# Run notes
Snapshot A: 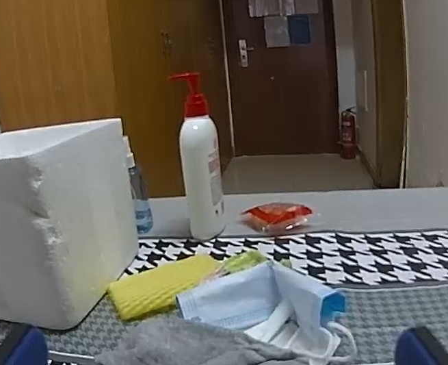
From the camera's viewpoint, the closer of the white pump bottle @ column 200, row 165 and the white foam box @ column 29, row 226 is the white foam box.
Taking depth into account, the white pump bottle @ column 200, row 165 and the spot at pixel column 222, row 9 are 3.66 meters apart.
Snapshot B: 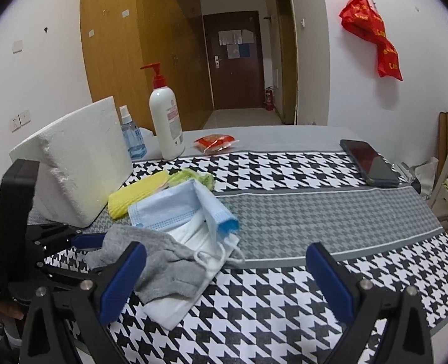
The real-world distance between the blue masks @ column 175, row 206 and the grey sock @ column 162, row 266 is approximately 0.08 meters.
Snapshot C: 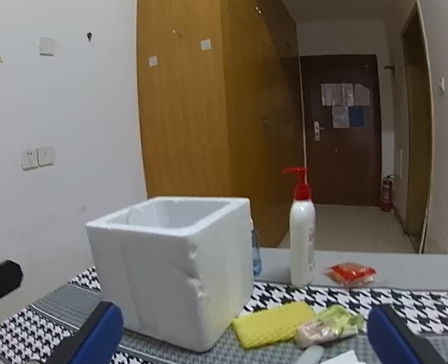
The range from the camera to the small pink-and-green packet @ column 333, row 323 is 0.32 meters.
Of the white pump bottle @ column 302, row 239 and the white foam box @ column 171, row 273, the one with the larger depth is the white pump bottle.
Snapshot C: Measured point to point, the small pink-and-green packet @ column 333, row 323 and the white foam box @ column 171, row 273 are 0.21 meters apart.
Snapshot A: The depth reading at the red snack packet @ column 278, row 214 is 0.50 meters.
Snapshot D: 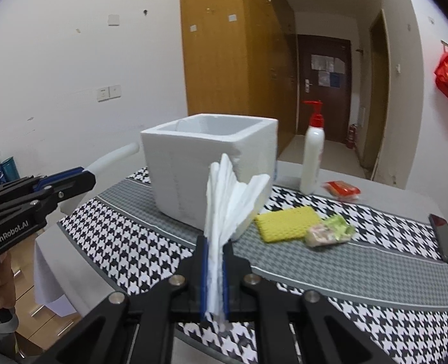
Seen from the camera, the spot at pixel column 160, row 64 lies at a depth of 1.26 meters.
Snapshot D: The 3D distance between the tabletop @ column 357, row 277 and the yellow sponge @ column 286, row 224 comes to 0.15 meters.
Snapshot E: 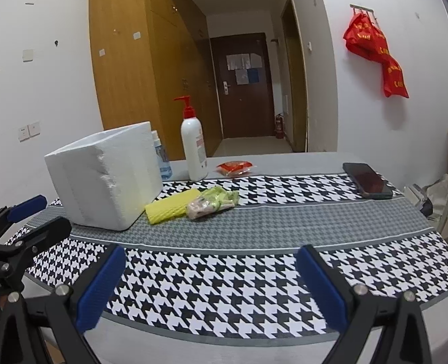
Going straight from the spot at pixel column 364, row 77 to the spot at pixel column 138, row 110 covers 1.68 meters.
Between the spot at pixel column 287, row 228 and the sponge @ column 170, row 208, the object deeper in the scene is the sponge @ column 170, row 208.
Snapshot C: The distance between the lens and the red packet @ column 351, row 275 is 0.44 meters.
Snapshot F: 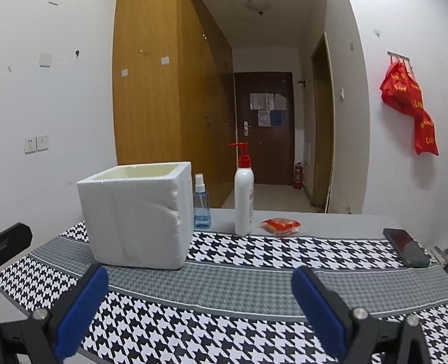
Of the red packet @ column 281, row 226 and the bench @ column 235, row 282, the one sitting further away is the red packet.
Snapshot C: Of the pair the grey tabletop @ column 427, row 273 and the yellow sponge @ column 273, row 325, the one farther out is the grey tabletop.
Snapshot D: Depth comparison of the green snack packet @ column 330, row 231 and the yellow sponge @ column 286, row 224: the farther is the yellow sponge.
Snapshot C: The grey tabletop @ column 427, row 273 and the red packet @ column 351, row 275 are 0.17 meters apart.
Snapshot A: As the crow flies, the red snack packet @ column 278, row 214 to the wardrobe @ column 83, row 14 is 1.32 meters.
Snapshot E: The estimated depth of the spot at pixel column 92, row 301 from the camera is 0.06 meters.
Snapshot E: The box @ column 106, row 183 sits 0.28 meters from the camera.
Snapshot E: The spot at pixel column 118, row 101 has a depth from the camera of 1.43 meters.
